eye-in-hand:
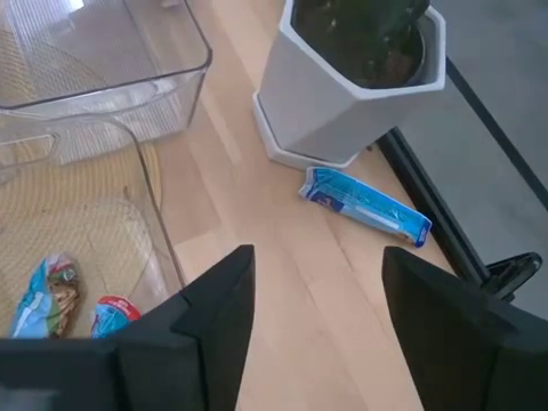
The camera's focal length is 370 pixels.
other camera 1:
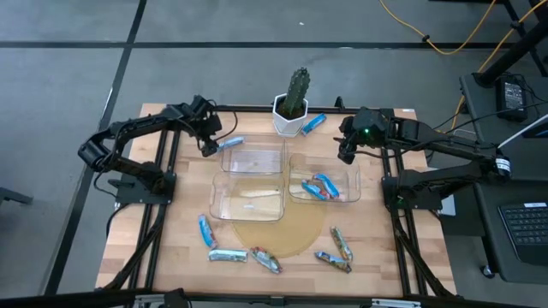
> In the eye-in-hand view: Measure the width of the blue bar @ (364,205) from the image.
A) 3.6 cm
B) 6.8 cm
A)
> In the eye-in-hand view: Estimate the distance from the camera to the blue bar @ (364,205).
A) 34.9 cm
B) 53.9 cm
A)
